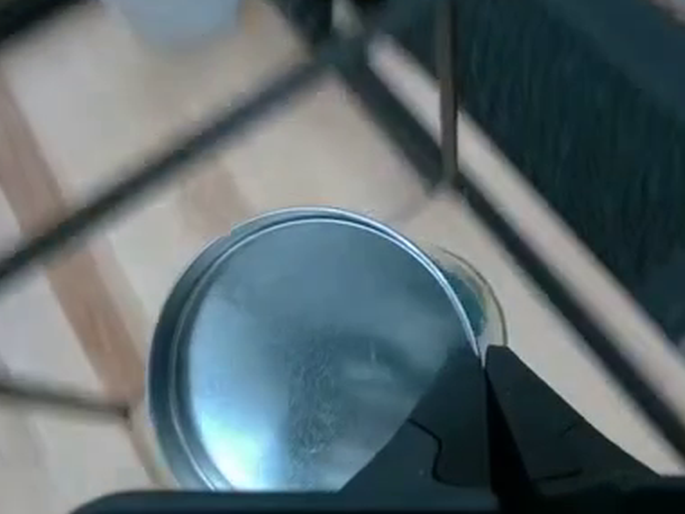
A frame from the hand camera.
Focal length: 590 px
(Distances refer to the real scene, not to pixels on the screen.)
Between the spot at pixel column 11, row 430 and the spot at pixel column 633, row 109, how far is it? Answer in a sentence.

The actual distance between the spot at pixel column 633, row 109 and the spot at pixel column 11, row 430 is close to 25.1 inches.

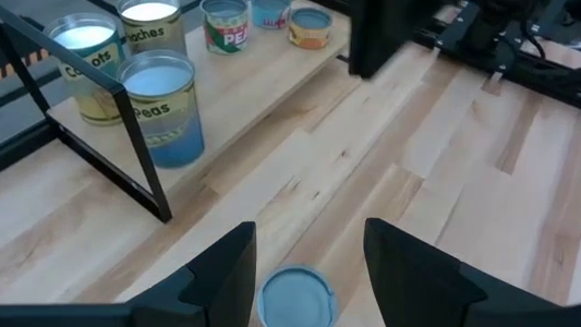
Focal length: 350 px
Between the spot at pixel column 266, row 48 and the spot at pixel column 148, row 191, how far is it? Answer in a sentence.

The actual distance between the spot at pixel column 148, row 191 and the spot at pixel column 266, row 48 is close to 11.4 inches.

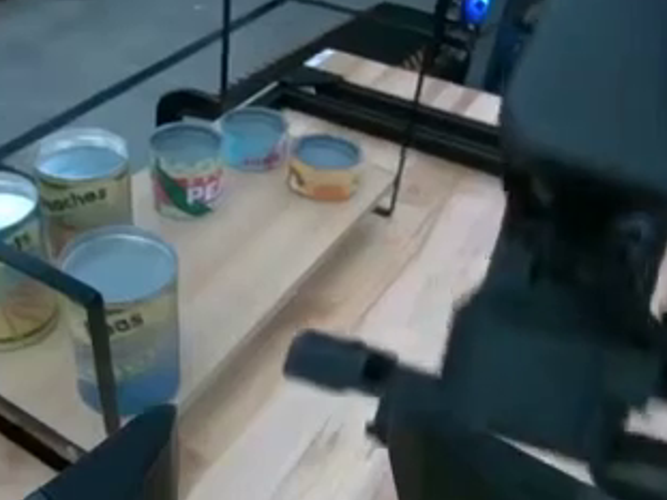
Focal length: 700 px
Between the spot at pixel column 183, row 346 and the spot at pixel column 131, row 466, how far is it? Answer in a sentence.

The actual distance between the spot at pixel column 131, row 466 and the spot at pixel column 183, row 346 is close to 15.9 inches.

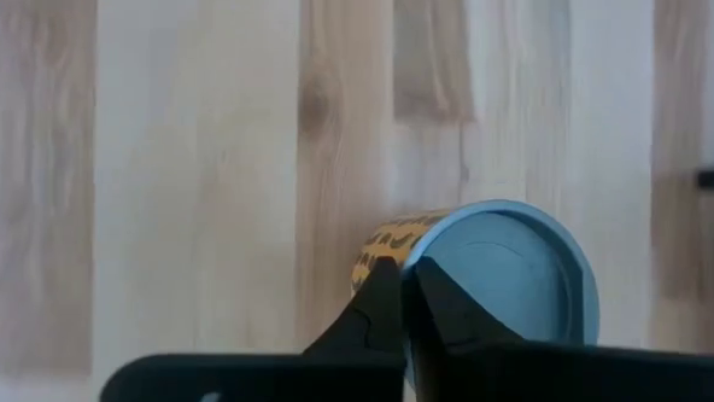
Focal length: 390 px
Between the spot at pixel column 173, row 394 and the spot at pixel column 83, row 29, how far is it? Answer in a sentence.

The actual distance between the spot at pixel column 83, row 29 and the spot at pixel column 173, row 394 is close to 7.7 inches.

